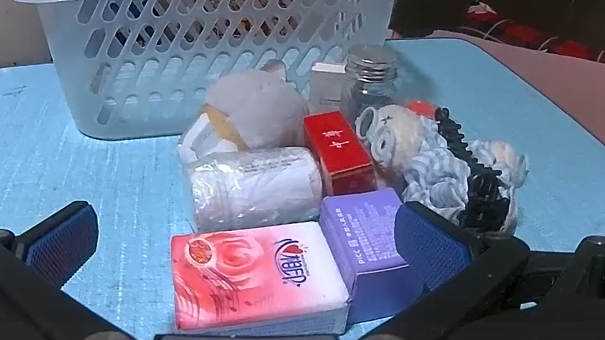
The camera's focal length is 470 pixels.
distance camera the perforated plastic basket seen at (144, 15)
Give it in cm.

~27.3 cm.

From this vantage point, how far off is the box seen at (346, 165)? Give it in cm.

~21.6 cm.

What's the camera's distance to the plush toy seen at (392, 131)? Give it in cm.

~22.4 cm.

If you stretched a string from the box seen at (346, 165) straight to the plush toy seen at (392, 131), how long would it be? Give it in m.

~0.031 m.

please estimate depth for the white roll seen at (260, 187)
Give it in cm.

~21.3 cm.

